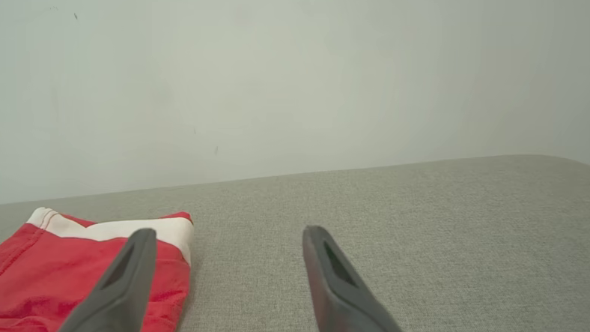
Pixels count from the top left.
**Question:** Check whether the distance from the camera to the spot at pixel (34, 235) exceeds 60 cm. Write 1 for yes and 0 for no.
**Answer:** 0

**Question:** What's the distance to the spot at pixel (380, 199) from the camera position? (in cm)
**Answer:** 39.5

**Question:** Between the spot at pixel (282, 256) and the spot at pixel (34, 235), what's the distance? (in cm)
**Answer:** 20.6

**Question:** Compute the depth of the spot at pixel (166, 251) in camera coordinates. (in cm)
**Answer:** 25.4

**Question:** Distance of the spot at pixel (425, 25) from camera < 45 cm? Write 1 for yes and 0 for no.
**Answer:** 0

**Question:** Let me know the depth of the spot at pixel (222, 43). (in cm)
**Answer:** 59.9

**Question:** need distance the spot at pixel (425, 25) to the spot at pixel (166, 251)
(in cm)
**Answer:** 51.7

